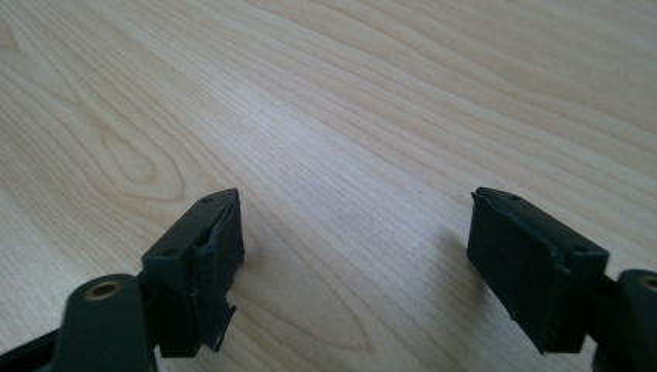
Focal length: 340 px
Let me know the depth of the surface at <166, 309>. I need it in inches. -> 2.5in
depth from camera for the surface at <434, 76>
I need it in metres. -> 0.146m
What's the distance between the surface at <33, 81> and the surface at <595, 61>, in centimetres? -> 24.7cm
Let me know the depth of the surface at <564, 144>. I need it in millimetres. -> 128mm
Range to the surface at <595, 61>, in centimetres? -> 15.1cm
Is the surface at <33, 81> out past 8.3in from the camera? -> No
